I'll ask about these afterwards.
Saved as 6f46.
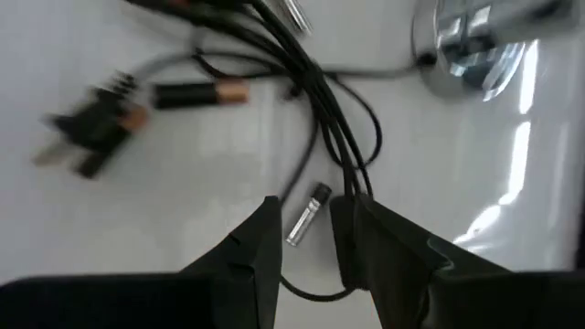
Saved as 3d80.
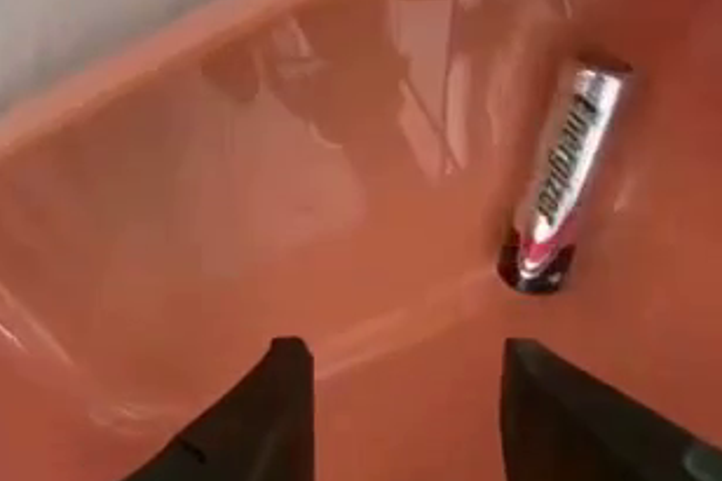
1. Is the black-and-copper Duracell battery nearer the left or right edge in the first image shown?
Left.
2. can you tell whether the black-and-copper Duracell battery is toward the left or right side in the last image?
Right.
